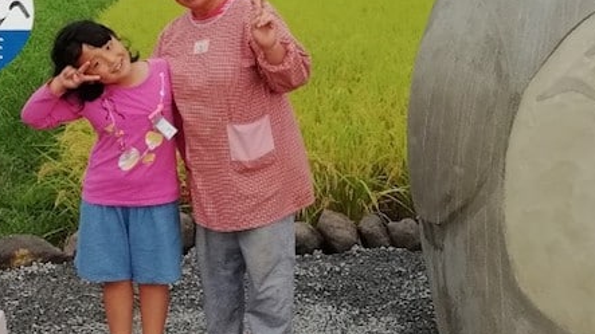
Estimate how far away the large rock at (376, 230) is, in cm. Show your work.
Opposite edges: (357, 230), (388, 230)
Physical span ≈ 15.2 cm
Span in the image = 388 - 357 = 31 px
Focal length ≈ 1000 px
Distance from the camera = focal length · physical span / span in the image = 1000 · 15.2 / 31 = 490.3 cm
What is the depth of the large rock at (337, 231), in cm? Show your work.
Opposite edges: (337, 212), (337, 253)
Physical span ≈ 20.0 cm
Span in the image = 253 - 212 = 41 px
Distance from the camera = focal length · physical span / span in the image = 1000 · 20.0 / 41 = 487.8 cm
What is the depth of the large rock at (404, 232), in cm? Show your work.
Opposite edges: (388, 234), (420, 234)
Physical span ≈ 15.5 cm
Span in the image = 420 - 388 = 32 px
Distance from the camera = focal length · physical span / span in the image = 1000 · 15.5 / 32 = 484.4 cm
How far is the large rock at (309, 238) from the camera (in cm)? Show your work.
Opposite edges: (302, 221), (302, 255)
Physical span ≈ 16.4 cm
Span in the image = 255 - 221 = 34 px
Distance from the camera = focal length · physical span / span in the image = 1000 · 16.4 / 34 = 482.4 cm
